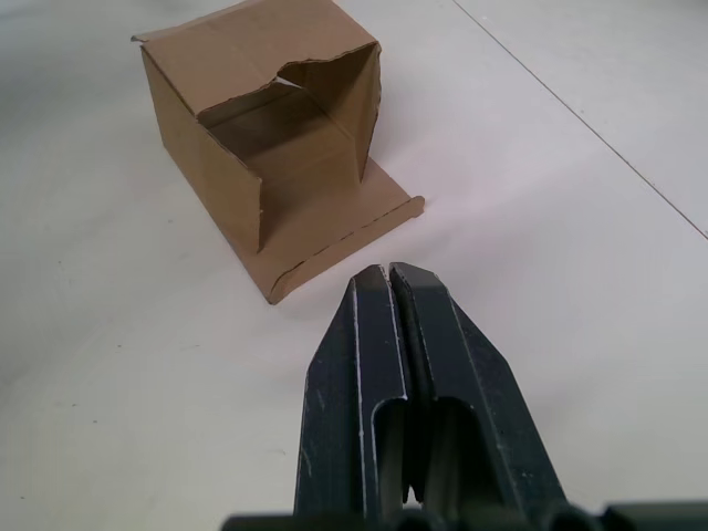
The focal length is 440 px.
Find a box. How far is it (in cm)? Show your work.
Position in the image: (279, 201)
Opposite edges: (185, 175), (376, 116)
Span in the image = sqrt((376 - 185)^2 + (175 - 116)^2) = 200 px
Actual span: about 10.9 cm
Distance = focal length * actual span / span in the image = 440 * 10.9 / 200 = 24.0 cm
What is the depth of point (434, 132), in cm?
27.5
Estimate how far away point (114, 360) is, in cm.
19.6
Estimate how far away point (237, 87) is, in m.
0.20
